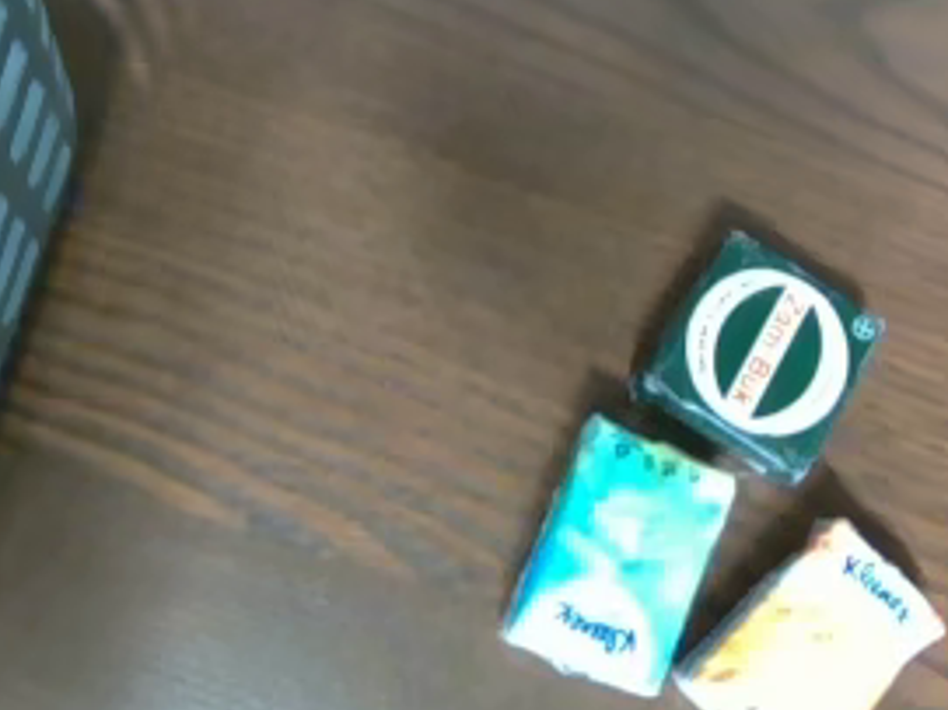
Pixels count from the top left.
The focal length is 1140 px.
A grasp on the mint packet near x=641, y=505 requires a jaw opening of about 5.0cm.
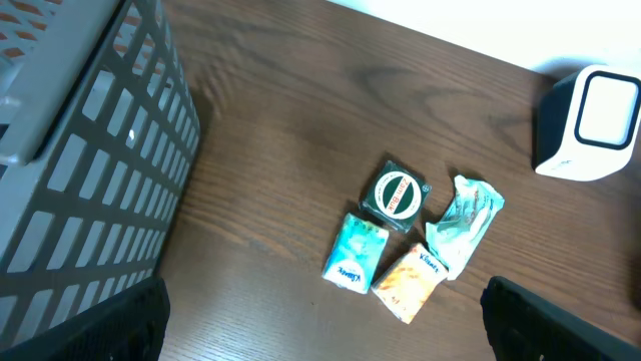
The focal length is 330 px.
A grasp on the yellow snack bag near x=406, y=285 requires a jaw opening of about 5.0cm.
